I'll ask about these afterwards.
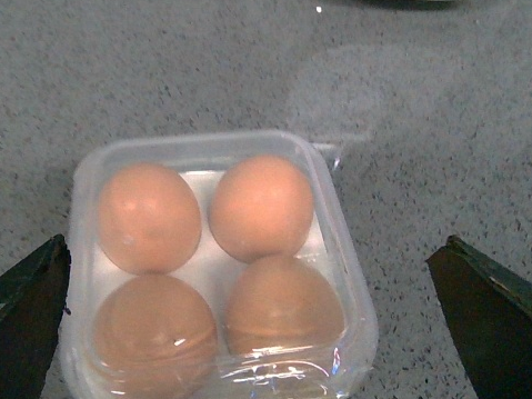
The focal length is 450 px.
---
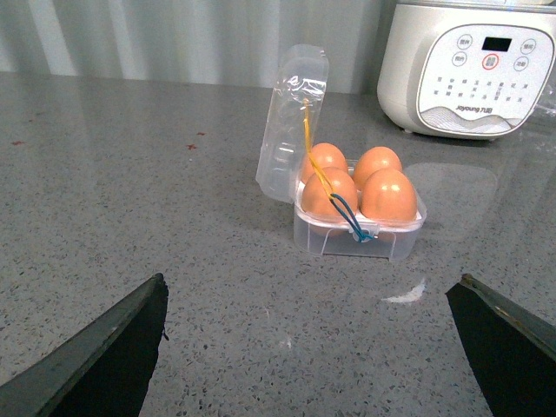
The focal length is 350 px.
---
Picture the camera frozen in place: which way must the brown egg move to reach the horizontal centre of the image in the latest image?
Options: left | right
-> left
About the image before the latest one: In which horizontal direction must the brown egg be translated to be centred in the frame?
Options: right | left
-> right
